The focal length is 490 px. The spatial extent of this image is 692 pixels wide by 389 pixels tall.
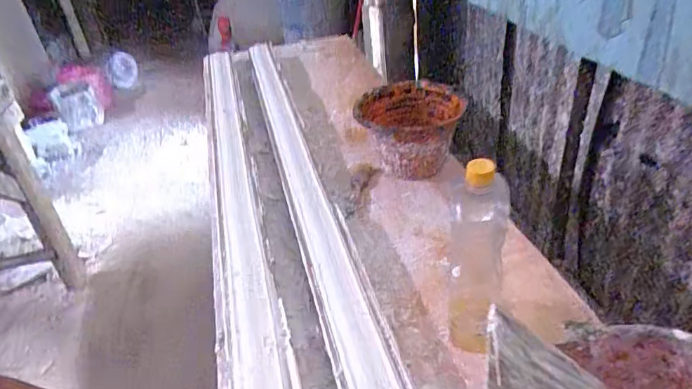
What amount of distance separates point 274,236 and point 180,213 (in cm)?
177.9

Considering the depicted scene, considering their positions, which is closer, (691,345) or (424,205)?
(691,345)

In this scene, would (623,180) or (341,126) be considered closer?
(623,180)

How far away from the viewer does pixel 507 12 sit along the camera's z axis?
5.193 feet

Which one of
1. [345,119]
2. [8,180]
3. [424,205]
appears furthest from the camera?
[8,180]

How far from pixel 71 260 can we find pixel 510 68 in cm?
201.4

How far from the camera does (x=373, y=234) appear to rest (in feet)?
3.408

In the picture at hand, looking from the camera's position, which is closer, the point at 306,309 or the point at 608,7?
the point at 306,309

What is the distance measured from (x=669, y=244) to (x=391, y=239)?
27.40 inches

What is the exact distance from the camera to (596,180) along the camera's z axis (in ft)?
4.530

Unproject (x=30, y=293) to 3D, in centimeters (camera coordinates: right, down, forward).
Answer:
(-137.7, 43.4, 214.7)

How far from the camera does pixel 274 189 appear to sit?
1106 mm

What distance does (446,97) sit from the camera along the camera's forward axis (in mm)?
1175

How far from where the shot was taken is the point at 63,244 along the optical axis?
2.081m

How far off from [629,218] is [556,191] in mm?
282

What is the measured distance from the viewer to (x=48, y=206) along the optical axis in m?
1.959

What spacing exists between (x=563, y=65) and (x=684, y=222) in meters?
0.517

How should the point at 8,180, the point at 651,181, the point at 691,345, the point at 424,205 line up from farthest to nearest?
the point at 8,180, the point at 651,181, the point at 424,205, the point at 691,345

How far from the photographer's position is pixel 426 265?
2.973ft

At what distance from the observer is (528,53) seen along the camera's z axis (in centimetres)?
158.2

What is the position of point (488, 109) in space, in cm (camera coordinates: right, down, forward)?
(57.6, -34.3, 199.3)

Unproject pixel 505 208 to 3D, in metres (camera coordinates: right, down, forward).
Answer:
(0.208, 0.019, 0.639)

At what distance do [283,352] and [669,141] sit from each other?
96.6cm
